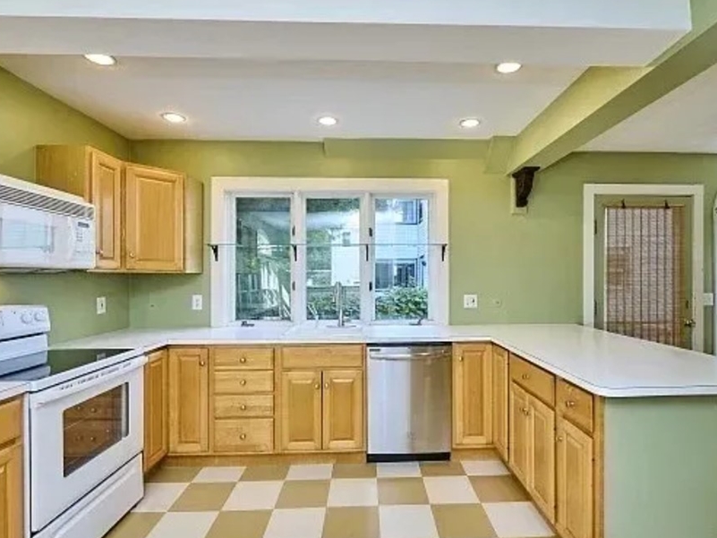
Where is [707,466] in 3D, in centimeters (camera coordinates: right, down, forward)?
(132, 75, 196)

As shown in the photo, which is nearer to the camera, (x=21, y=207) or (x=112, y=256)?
(x=21, y=207)

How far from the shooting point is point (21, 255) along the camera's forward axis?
235 centimetres

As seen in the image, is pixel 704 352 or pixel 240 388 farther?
pixel 704 352

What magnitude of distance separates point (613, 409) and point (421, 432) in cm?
171

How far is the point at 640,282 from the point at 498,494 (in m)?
2.16

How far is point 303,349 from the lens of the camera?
348cm

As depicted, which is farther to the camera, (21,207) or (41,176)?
(41,176)

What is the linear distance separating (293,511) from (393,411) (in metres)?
0.94

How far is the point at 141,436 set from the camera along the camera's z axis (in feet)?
9.75

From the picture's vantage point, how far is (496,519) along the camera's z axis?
2668mm

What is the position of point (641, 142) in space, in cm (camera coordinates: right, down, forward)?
(209, -93, 384)

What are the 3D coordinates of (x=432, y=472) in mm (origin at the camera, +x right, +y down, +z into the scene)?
(471, 1283, 3325)

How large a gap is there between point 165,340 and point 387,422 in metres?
1.52

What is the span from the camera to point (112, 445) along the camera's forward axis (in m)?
2.66

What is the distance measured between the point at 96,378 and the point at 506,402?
7.48 feet

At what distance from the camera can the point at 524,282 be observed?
4.12m

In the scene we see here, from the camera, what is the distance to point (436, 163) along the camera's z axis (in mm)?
4089

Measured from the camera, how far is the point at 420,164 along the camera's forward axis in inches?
161

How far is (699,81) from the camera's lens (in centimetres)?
265

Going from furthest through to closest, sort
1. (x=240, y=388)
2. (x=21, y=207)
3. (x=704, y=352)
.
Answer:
(x=704, y=352), (x=240, y=388), (x=21, y=207)

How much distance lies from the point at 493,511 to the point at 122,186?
2899 millimetres

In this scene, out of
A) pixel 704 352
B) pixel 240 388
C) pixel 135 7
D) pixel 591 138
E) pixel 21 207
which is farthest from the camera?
pixel 704 352
